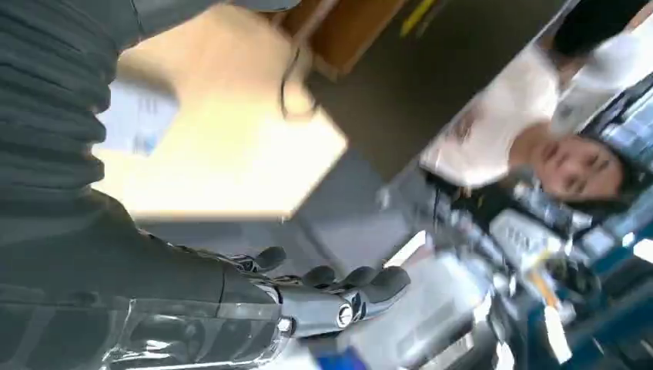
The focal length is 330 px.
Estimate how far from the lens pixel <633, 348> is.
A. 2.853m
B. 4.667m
A
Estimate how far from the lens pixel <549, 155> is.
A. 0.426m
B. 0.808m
B
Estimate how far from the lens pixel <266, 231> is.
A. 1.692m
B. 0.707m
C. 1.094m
A
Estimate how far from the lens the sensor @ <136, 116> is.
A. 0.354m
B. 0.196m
A
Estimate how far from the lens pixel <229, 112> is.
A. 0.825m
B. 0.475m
B
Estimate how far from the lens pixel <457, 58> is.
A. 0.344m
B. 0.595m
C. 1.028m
A
